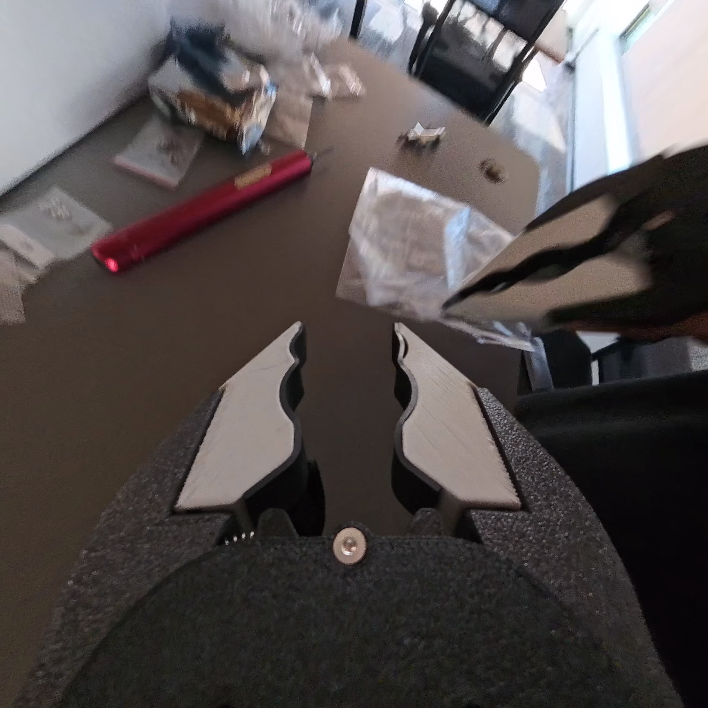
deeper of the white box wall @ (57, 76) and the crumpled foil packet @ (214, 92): The crumpled foil packet
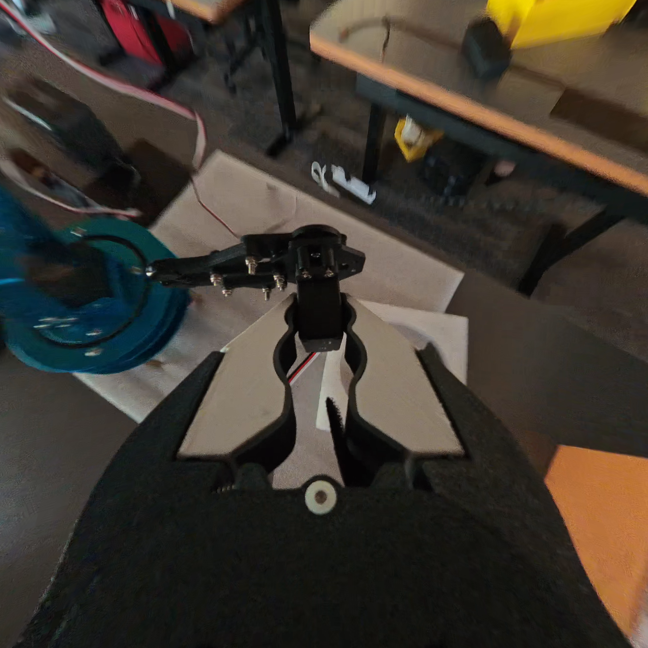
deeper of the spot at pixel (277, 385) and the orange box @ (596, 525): The orange box @ (596, 525)
